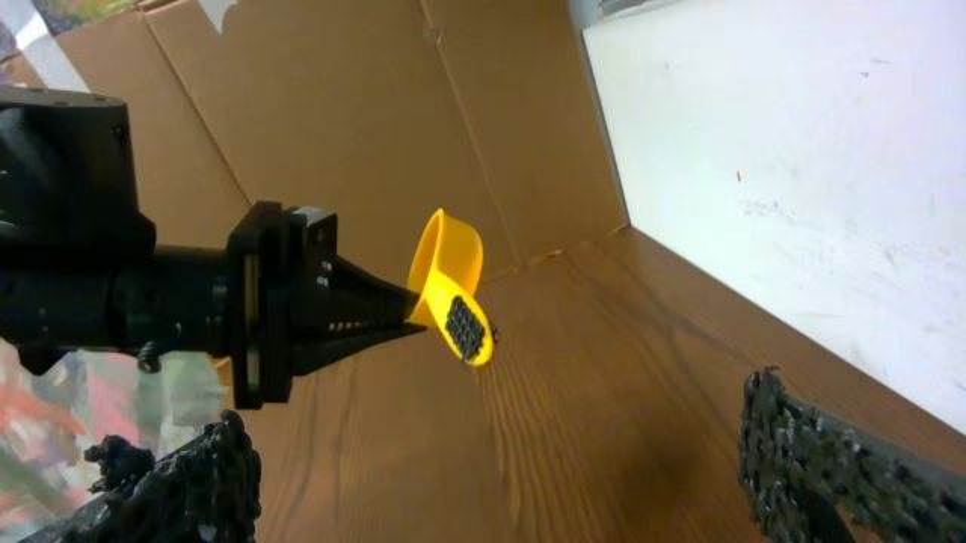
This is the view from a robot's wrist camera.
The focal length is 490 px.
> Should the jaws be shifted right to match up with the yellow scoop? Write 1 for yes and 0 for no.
0
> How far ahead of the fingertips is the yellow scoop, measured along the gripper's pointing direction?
15.1 cm
